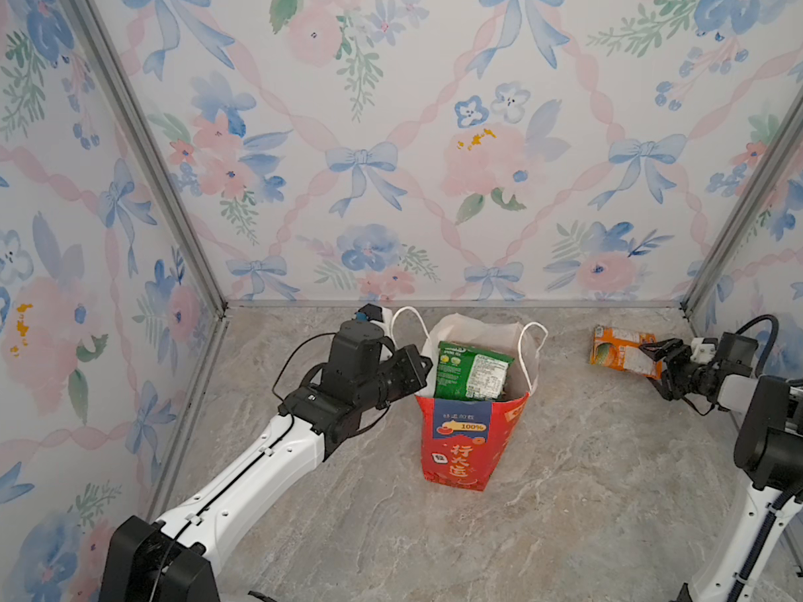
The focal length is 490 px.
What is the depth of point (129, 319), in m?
0.913
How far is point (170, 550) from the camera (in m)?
0.419
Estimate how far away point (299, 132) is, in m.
0.939
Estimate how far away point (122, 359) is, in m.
0.887
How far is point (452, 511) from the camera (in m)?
0.901
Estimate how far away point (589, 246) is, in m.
1.145
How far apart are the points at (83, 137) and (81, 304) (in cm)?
26.7
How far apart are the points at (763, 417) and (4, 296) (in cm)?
96.2
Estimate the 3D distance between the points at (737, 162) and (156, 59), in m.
1.091
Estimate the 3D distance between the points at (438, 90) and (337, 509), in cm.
78.3
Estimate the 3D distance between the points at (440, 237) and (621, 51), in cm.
48.3
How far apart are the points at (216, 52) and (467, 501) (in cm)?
89.6
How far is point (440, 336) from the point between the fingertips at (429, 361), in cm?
7.0
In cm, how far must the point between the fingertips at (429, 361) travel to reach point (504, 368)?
12.2
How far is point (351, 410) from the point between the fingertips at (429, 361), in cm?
23.6
